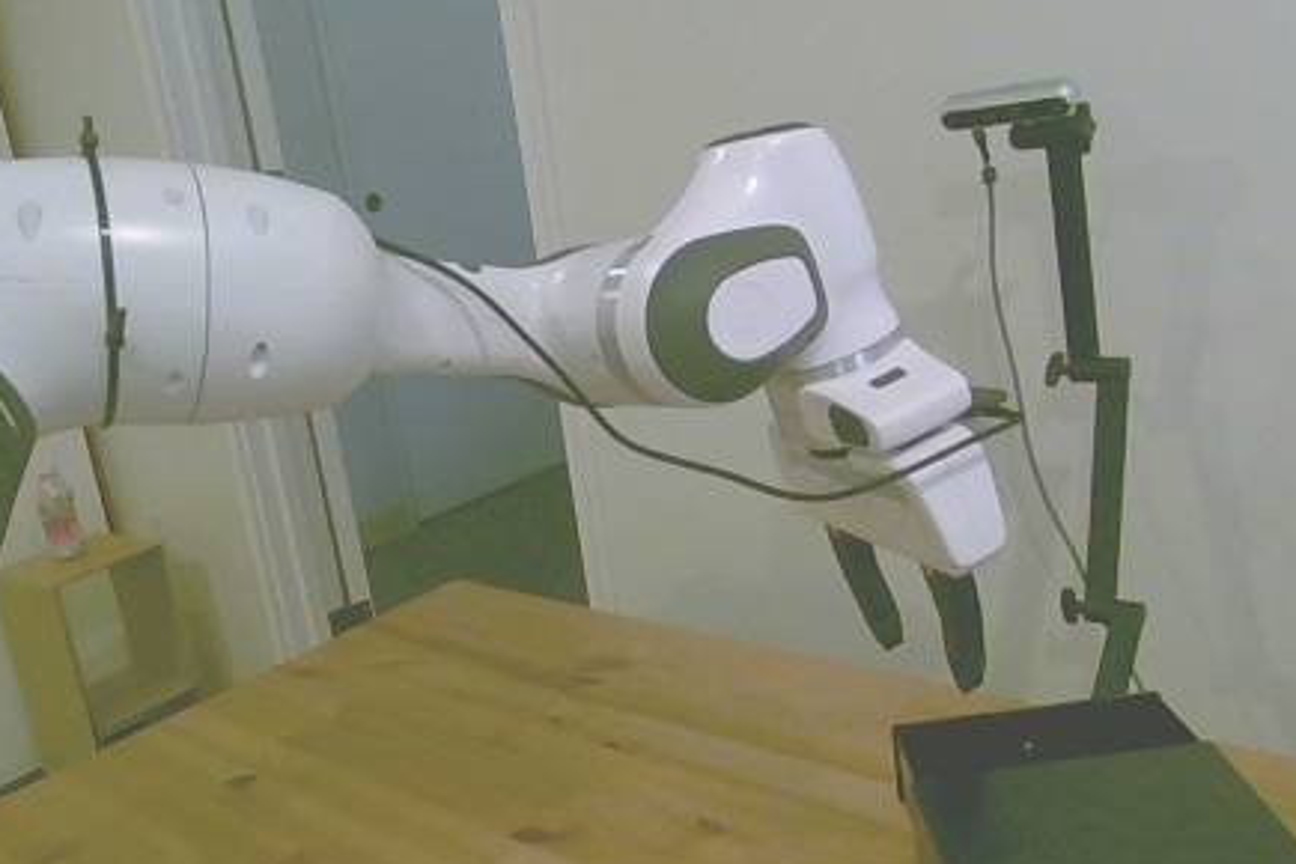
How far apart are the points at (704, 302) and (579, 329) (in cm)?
8.9
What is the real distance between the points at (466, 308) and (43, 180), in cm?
24.0
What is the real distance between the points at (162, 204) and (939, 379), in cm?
39.3
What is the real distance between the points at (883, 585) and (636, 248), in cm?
29.9
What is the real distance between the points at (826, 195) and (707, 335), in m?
0.115
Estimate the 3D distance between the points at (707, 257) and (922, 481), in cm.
16.3
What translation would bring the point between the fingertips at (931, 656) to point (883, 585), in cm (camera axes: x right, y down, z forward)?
-2.5, -4.2, 2.7
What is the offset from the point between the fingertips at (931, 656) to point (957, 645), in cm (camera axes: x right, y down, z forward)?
0.1, -1.7, -6.0
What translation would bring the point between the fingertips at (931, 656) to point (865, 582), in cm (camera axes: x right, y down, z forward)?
-3.7, -4.5, 2.2
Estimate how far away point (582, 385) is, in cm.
66.3
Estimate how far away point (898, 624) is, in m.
0.783
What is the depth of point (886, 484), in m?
0.663
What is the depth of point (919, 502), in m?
0.619
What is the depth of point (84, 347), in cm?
43.1
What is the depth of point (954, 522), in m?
0.618
